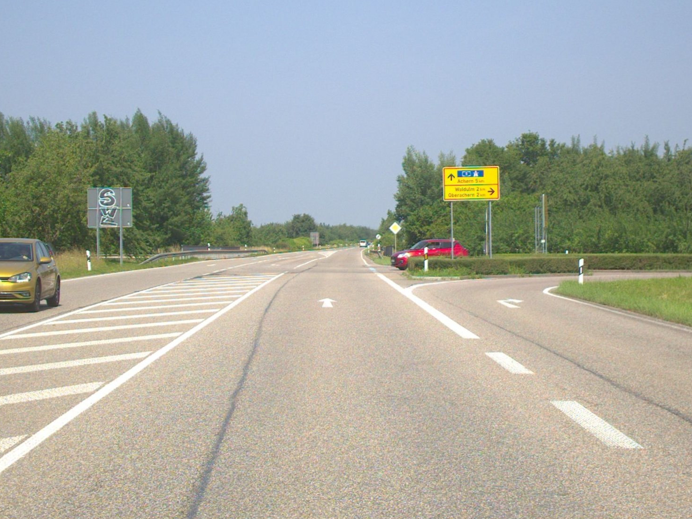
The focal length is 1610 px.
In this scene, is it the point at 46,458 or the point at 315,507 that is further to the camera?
the point at 46,458

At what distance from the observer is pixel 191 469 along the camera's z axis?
1031 cm

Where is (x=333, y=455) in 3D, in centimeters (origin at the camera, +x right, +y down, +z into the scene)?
(-9, 132, 1092)

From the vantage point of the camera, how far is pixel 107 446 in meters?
11.3

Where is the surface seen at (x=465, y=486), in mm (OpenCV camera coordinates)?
(713, 1348, 9632)

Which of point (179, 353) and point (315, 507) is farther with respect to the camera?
point (179, 353)

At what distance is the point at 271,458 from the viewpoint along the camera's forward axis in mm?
10790

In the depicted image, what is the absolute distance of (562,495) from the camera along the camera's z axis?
370 inches

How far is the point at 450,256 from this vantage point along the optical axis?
6650 centimetres

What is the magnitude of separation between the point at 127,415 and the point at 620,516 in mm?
5540

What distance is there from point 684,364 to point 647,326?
8.04 metres

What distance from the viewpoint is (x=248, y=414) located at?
13.3 m

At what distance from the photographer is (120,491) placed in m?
9.40

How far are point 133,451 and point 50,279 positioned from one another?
2112cm

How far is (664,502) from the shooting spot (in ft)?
30.1

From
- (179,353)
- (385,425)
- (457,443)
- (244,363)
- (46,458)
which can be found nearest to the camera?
(46,458)

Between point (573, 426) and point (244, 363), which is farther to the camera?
point (244, 363)

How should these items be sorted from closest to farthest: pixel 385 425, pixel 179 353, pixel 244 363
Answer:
pixel 385 425 < pixel 244 363 < pixel 179 353

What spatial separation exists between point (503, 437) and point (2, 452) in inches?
145

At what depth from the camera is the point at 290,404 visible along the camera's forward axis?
14.2m

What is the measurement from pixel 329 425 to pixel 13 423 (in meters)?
2.46

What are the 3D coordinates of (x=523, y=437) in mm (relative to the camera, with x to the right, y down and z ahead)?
(1320, 1316, 12011)

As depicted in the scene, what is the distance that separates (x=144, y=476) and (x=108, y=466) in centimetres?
60
